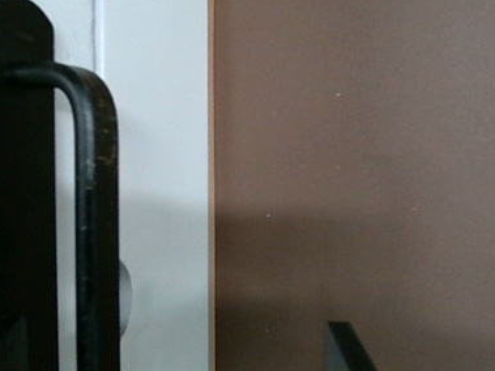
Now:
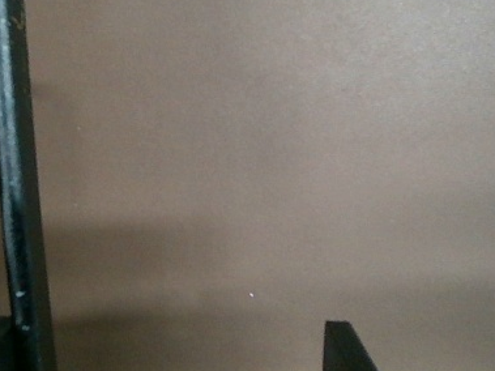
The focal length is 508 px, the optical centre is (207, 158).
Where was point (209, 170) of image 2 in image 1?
out of view
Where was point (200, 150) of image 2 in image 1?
out of view
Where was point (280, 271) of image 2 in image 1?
out of view
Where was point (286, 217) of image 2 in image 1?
out of view
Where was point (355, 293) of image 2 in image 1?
out of view
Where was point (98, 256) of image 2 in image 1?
[422, 356]
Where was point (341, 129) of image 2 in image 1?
out of view
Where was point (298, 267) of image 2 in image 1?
out of view
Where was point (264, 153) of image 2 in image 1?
out of view
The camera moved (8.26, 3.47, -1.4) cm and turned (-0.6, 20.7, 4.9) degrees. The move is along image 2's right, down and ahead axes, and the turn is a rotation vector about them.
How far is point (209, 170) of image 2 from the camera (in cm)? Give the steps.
Match in image 1: out of view, so can't triangulate
Estimated depth ~ 28.7 cm
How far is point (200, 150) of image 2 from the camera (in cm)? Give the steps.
Match in image 1: out of view, so can't triangulate
Estimated depth ~ 28.7 cm
